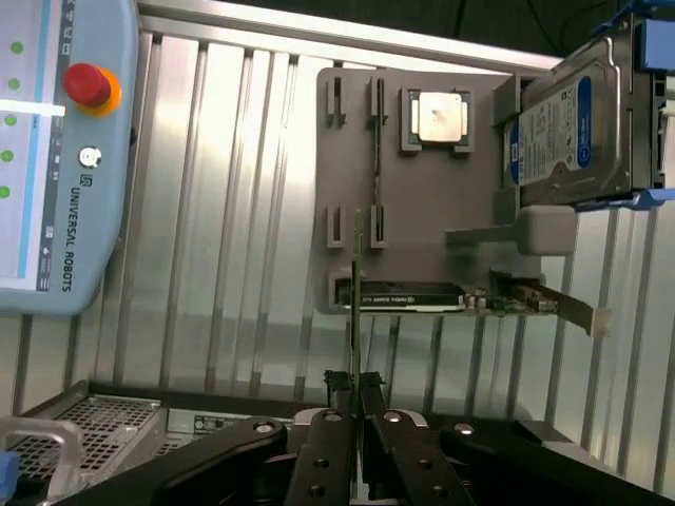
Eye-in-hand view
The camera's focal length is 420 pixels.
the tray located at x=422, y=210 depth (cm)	37.0
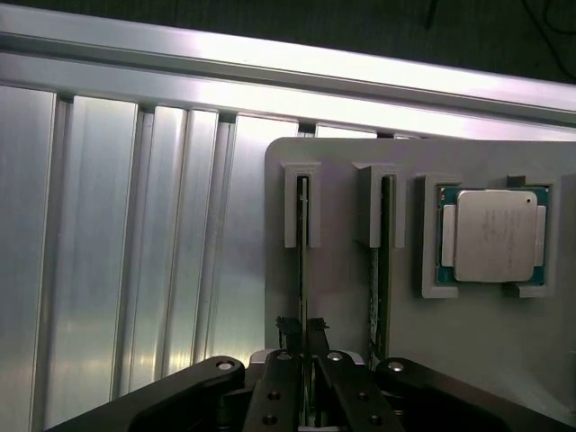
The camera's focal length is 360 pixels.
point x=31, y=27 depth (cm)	16.8
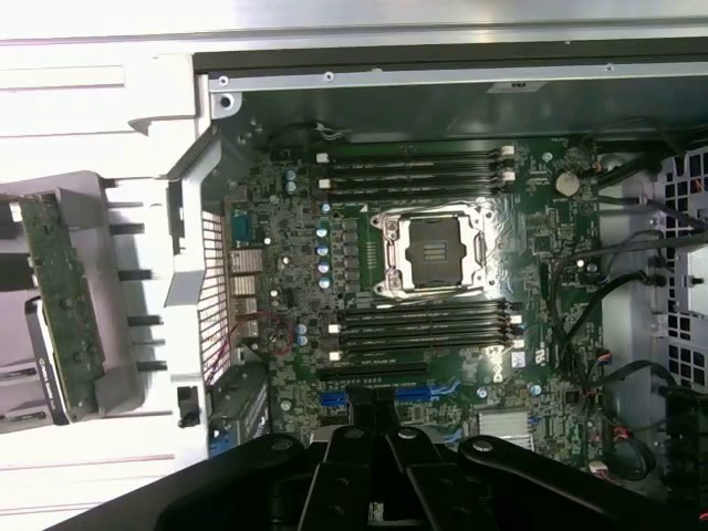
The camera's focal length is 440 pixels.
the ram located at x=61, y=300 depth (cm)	30.8
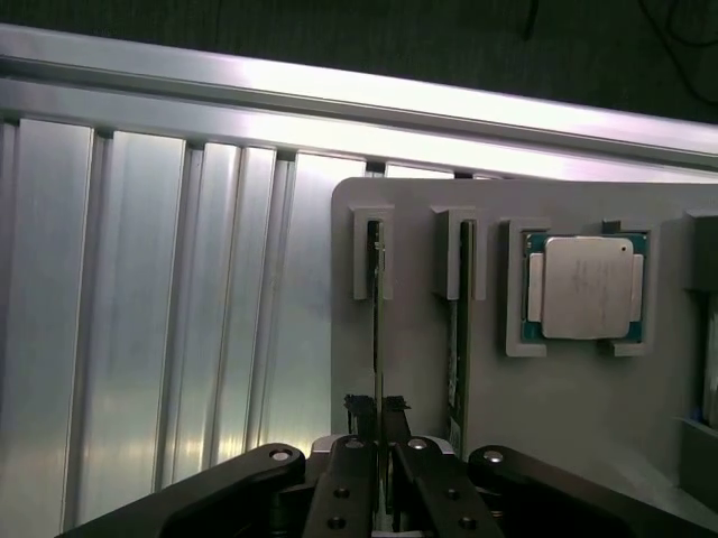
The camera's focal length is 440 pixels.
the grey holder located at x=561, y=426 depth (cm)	19.8
